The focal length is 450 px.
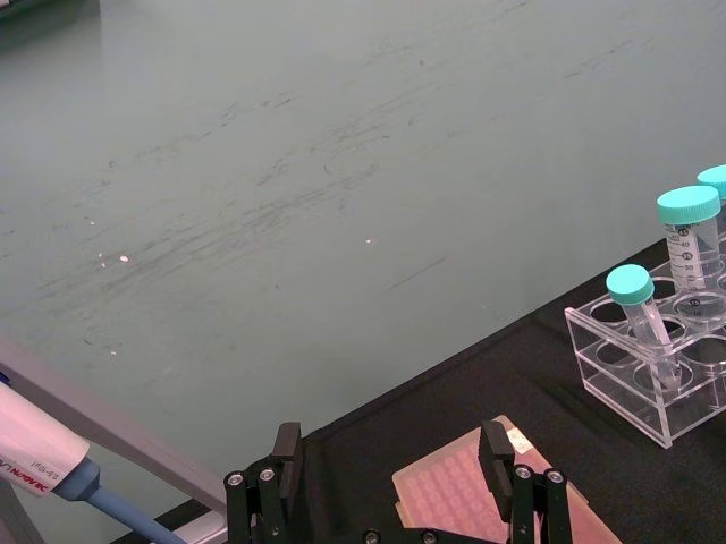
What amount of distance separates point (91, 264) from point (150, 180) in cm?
13.8

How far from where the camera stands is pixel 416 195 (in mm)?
701

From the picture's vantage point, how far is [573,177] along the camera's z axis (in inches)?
30.43

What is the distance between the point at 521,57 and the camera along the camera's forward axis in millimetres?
693

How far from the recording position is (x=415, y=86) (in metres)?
0.661

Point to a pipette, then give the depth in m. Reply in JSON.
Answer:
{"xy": [34, 452], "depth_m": 0.232}

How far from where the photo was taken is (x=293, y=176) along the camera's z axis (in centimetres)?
64.3

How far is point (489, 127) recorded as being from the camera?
27.84 inches

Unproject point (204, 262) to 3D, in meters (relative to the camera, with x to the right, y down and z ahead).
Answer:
(-0.228, -0.004, 0.634)

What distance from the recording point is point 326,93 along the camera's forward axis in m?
0.630

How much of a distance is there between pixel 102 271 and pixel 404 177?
0.449m

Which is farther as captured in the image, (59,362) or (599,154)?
(599,154)

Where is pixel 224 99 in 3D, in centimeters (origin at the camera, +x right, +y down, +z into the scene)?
(-18.9, -22.3, 59.7)

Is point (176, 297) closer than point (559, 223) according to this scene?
Yes

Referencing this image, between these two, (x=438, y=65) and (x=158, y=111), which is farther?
(x=438, y=65)

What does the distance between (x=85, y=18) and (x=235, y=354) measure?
0.478 metres

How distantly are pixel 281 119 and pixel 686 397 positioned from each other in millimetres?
553

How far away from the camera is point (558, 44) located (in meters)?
0.704
